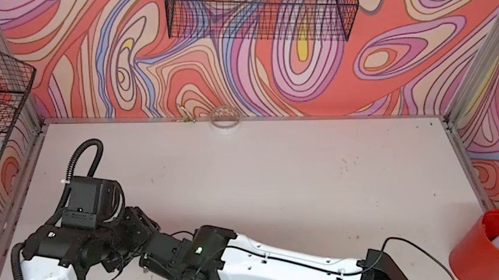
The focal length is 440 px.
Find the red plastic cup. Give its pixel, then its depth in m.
(485, 256), 0.823 m
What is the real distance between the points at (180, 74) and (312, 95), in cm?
36.8
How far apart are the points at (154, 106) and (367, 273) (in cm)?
85.2
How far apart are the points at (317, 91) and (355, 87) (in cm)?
10.3
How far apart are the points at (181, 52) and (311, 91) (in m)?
0.371
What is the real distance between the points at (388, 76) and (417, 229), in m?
0.406
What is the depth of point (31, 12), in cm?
100.8
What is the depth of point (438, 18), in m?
1.030
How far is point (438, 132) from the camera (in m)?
1.214
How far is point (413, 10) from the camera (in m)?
1.026
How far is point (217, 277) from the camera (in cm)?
57.7
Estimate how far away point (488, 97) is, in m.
1.111
